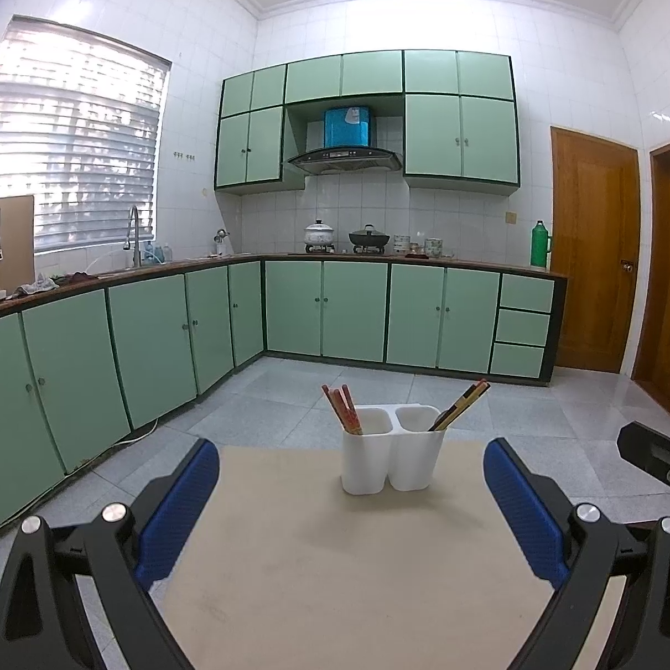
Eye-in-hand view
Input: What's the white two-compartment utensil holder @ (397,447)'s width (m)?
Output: Approx. 0.14 m
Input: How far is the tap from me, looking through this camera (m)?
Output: Approx. 1.58 m
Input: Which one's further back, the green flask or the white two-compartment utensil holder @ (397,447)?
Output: The green flask
